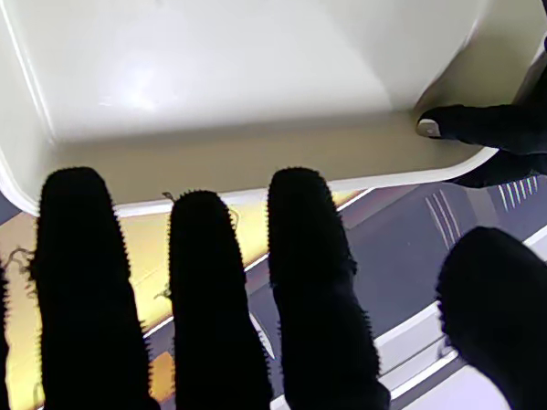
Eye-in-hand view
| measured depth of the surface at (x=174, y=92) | 32.8 cm |
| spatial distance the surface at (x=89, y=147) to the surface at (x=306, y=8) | 16.7 cm |
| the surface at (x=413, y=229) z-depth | 68.9 cm |
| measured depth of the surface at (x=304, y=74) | 34.0 cm |
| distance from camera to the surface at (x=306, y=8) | 31.4 cm |
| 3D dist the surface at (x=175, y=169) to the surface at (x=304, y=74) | 10.7 cm |
